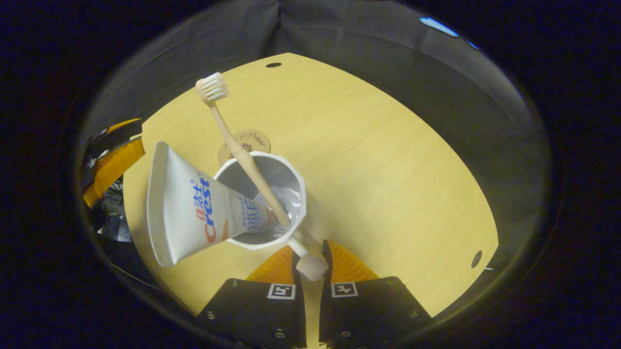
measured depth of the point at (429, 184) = 23.4 centimeters
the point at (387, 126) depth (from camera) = 28.7 centimeters
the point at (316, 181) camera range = 24.3 centimeters
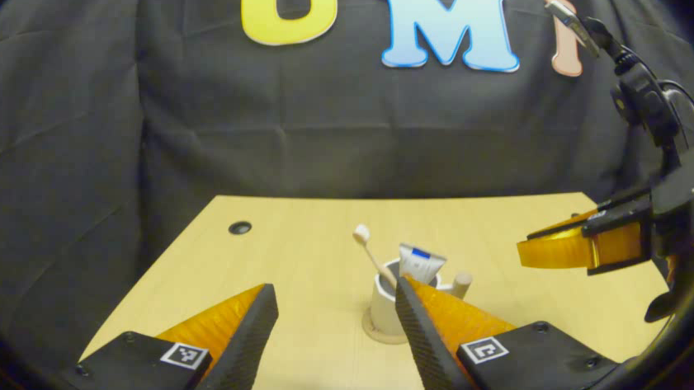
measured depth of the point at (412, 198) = 75.8 centimeters
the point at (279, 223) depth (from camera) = 61.9 centimeters
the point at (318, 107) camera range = 66.9 centimeters
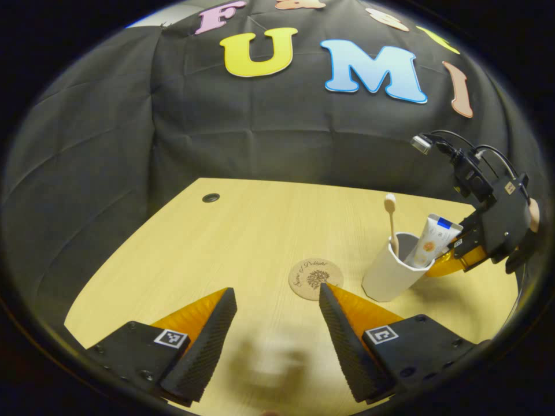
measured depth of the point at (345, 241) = 39.0 centimeters
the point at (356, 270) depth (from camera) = 31.9 centimeters
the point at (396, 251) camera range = 22.7 centimeters
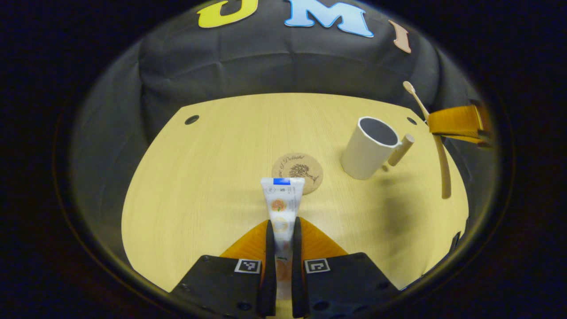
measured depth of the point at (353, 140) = 22.5 centimeters
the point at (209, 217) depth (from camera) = 20.3 centimeters
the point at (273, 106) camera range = 42.9 centimeters
